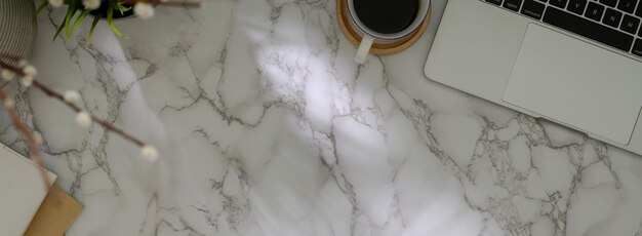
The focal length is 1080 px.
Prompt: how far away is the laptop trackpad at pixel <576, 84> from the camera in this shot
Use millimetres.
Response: about 1074 millimetres

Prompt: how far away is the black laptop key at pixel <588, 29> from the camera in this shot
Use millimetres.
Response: about 1068 millimetres

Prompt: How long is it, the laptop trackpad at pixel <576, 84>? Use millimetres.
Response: about 132 millimetres

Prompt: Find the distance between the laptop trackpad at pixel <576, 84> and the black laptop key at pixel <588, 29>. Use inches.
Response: about 2.2 inches

